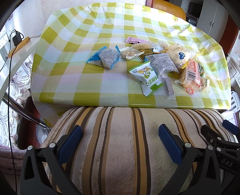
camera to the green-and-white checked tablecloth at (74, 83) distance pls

196 millimeters

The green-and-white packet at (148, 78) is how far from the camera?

177 millimeters

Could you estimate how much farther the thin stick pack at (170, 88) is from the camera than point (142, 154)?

106 millimeters

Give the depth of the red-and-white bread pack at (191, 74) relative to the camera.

172 millimeters

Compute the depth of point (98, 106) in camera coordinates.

179 millimeters

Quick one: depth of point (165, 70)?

200 millimeters

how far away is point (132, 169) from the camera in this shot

73 millimeters

